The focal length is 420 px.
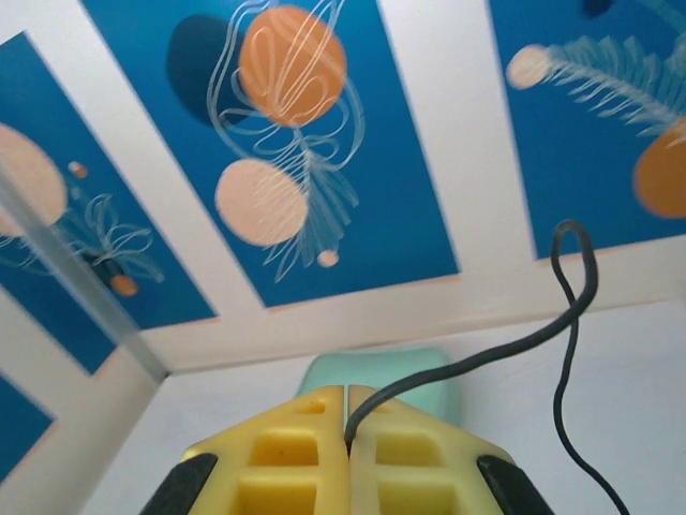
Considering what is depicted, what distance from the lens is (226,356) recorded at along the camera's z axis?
3.365ft

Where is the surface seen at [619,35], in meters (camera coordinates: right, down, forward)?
(0.334, -0.266, 0.501)

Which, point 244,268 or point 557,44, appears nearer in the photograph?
point 557,44

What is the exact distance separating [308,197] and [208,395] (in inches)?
20.57

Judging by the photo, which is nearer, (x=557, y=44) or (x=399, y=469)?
(x=399, y=469)

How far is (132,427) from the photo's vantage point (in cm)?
101.3

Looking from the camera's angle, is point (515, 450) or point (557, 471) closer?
point (557, 471)

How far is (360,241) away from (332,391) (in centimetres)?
67.0

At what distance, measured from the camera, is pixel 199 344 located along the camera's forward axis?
1.020m

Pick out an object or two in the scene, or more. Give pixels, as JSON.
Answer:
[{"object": "black cable", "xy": [515, 343]}]

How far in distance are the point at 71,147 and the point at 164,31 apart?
0.308 m

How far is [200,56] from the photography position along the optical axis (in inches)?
24.45

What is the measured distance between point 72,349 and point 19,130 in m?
0.459

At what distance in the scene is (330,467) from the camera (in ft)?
0.201

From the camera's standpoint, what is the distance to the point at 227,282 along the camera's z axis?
88.1cm

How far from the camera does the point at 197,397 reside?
37.44 inches

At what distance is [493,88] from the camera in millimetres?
562

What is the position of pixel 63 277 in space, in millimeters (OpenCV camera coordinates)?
(-613, 44, 923)
